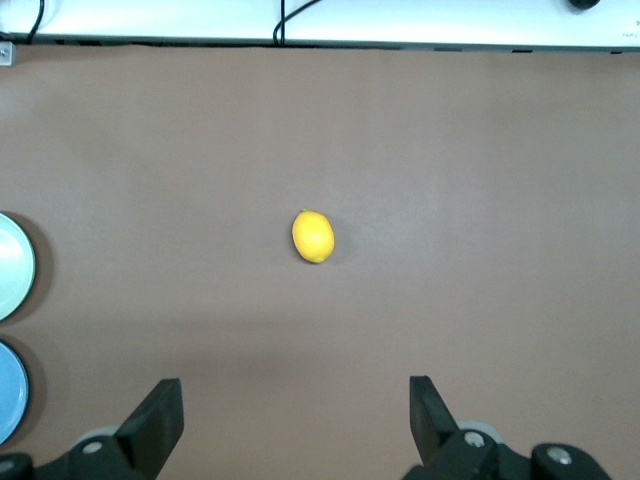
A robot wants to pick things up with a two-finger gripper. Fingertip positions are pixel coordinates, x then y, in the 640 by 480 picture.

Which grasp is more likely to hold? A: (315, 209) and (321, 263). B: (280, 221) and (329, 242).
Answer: A

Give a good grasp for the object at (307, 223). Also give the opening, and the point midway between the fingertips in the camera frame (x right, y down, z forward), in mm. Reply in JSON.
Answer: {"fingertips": [[287, 235], [338, 235]], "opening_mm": 86, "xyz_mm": [-16, -9, 641]}

